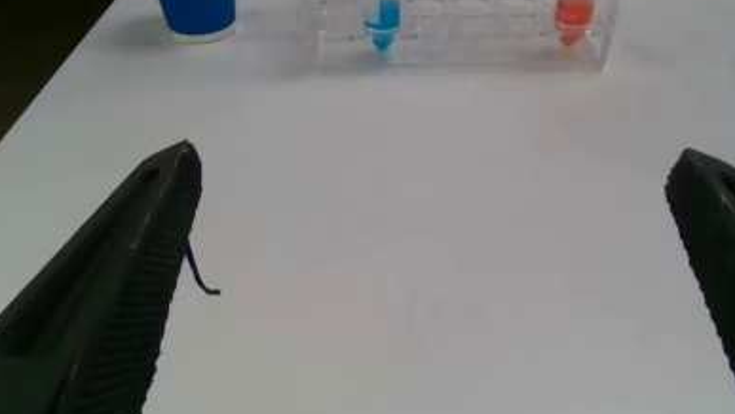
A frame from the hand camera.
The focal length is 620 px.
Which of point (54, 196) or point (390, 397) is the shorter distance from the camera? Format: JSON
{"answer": "point (390, 397)"}
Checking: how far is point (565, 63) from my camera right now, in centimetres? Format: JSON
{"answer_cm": 47.6}
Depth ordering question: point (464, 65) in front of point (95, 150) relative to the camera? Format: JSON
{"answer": false}
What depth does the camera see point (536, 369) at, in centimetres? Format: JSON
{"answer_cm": 28.1}
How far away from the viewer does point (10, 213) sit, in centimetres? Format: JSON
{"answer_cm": 37.0}
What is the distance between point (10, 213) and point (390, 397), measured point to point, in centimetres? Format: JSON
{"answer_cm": 25.7}
